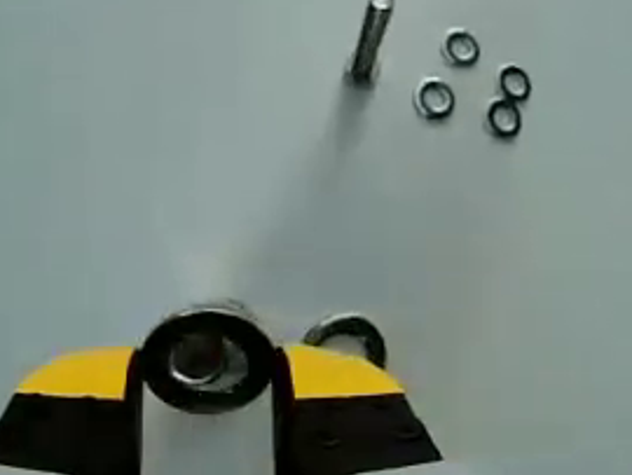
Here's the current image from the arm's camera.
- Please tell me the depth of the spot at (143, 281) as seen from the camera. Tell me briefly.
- The estimated depth of the spot at (143, 281) from the camera is 194 millimeters.
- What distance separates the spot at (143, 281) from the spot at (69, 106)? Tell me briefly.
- Straight-line distance, the spot at (143, 281) to the spot at (69, 106): 89 millimeters.
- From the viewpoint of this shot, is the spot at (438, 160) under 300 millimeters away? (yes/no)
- Yes.
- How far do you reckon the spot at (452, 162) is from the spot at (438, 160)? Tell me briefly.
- From the spot at (452, 162) to the spot at (438, 160) it is 7 millimeters.
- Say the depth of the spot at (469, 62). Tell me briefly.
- The camera sees the spot at (469, 62) at a depth of 216 millimeters.
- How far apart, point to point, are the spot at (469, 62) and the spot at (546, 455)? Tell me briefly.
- Going straight from the spot at (469, 62) to the spot at (546, 455) covers 185 millimeters.
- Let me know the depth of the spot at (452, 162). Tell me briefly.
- The z-distance from the camera to the spot at (452, 162) is 209 millimeters.
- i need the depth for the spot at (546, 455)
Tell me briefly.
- From the lens, the spot at (546, 455) is about 197 millimeters away.
